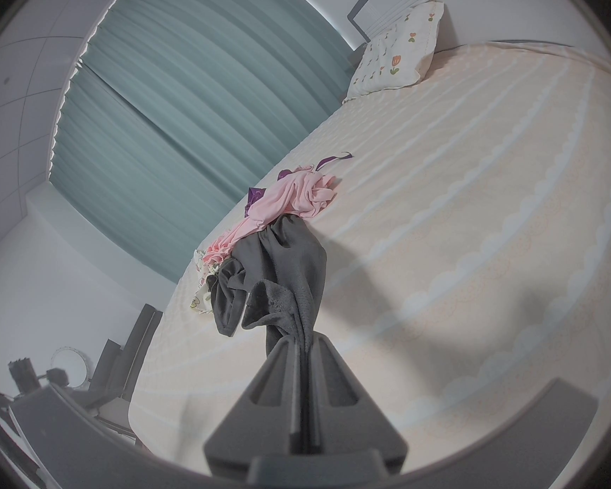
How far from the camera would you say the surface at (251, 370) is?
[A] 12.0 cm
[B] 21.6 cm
B

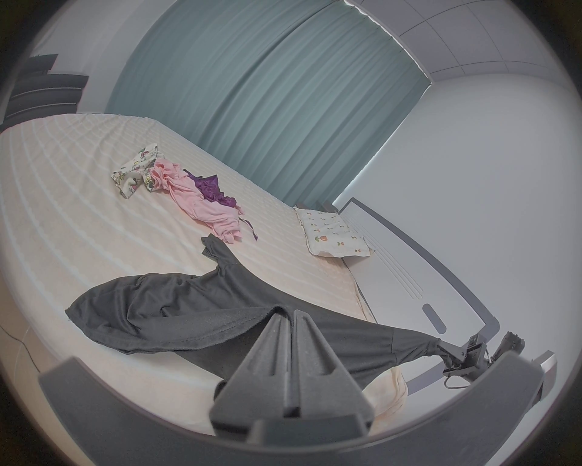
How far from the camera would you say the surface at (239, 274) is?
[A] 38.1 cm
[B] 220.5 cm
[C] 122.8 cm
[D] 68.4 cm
A

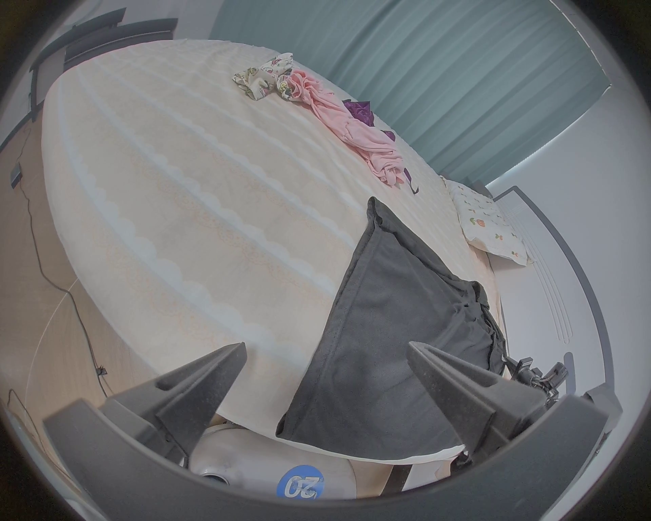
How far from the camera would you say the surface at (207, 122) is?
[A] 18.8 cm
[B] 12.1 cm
A

